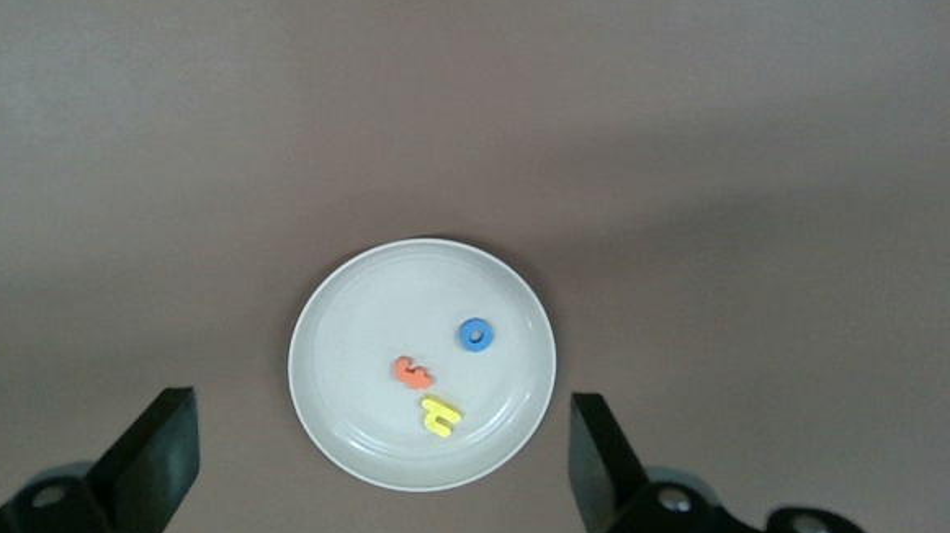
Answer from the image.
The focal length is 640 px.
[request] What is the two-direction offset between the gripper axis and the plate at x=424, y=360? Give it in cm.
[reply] right by 1 centimetre, down by 12 centimetres
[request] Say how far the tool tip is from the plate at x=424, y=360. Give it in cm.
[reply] around 33 centimetres
